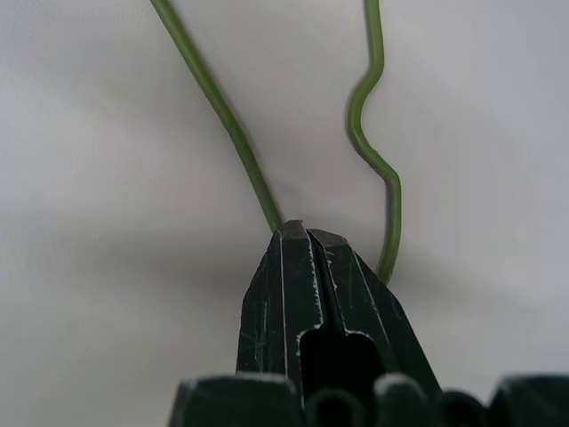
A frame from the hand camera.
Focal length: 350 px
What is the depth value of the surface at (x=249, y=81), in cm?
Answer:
Roughly 10 centimeters
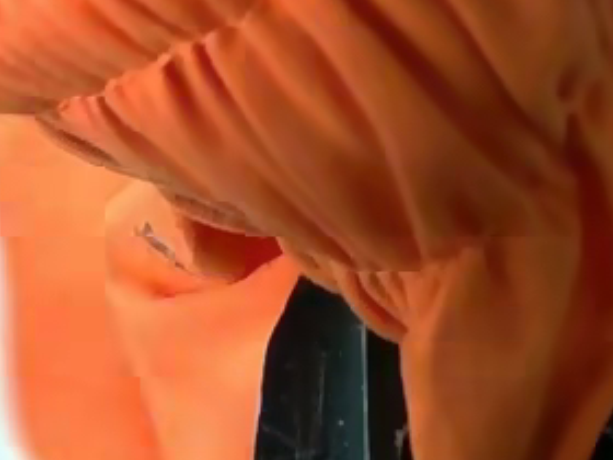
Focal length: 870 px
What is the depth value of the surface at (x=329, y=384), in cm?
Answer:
Roughly 6 centimeters
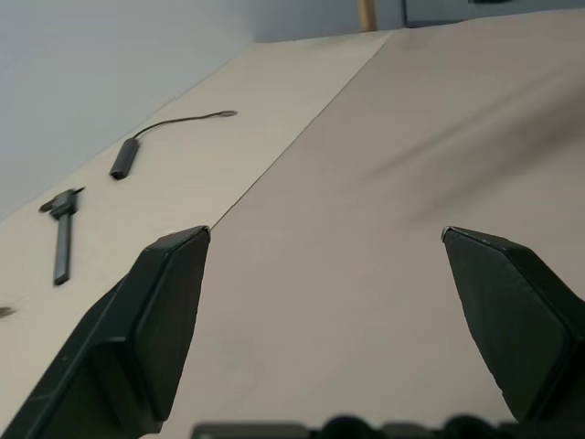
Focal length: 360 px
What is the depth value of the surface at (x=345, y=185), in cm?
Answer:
Roughly 36 centimeters
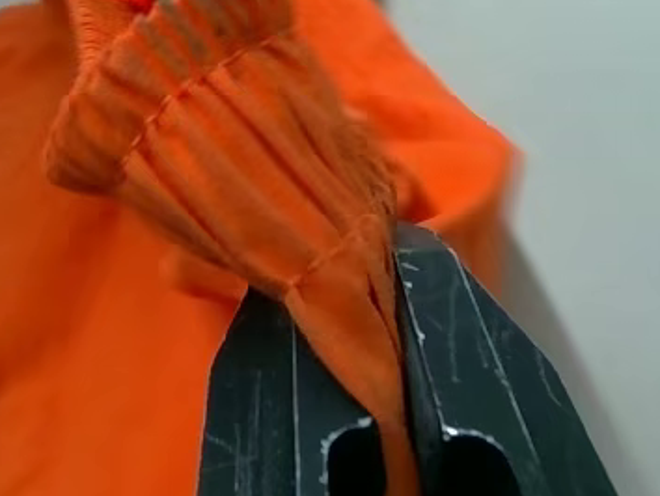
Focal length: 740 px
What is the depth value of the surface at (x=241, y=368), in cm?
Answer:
Roughly 7 centimeters
